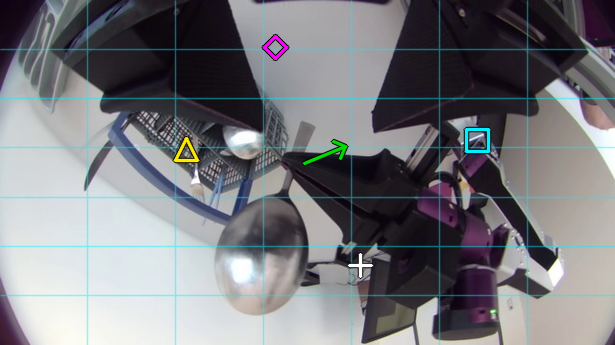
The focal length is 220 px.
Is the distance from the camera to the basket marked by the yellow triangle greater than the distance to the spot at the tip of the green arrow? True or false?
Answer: False.
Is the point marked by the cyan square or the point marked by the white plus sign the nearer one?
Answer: point marked by the cyan square
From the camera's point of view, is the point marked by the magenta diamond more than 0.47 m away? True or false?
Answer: False.
